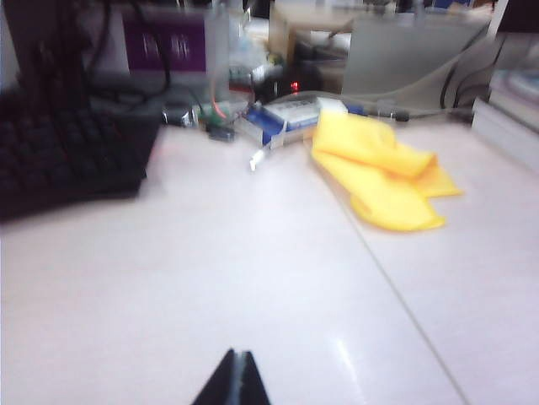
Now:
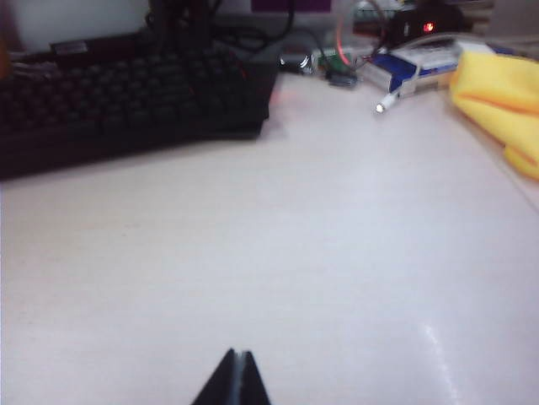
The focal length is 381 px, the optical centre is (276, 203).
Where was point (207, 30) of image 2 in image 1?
[82, 90]
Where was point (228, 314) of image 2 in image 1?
[97, 384]
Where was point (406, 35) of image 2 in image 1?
[276, 92]
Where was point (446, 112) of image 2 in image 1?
[308, 164]
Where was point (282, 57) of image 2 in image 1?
[164, 111]
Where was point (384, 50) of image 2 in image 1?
[259, 104]
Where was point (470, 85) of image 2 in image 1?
[325, 142]
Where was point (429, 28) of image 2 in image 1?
[295, 86]
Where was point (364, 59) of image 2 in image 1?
[239, 115]
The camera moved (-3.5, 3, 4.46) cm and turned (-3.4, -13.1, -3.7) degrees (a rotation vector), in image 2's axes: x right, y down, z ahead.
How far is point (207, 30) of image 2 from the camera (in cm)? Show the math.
Same point in image 1: (82, 90)
Lens distortion: small
Without the rotation = (82, 90) rotated by (3.4, 13.1, 3.7) degrees = (187, 66)
Parallax in y = 66 - 30 = 36 px
Pixels from centre = 66 - 203 = -137 px
Depth = (focal length * move down - pixels from centre * move ahead) / parallax = (381 * 3 - (-137) * 4.46) / 36 = (1143 - (-611.02)) / 36 = 1754.02 / 36 = 48.7 cm
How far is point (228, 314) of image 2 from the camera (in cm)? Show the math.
Same point in image 1: (97, 384)
Lens distortion: small
Without the rotation = (97, 384) rotated by (3.4, 13.1, 3.7) degrees = (188, 337)
Parallax in x = 188 - 228 = -40 px
Pixels from centre = 188 - 276 = -88 px
Depth = (focal length * move right - pixels from centre * move ahead) / parallax = (381 * (-3.5) - (-88) * 4.46) / (-40) = (-1333.5 - (-392.48)) / (-40) = -941.02 / (-40) = 23.5 cm
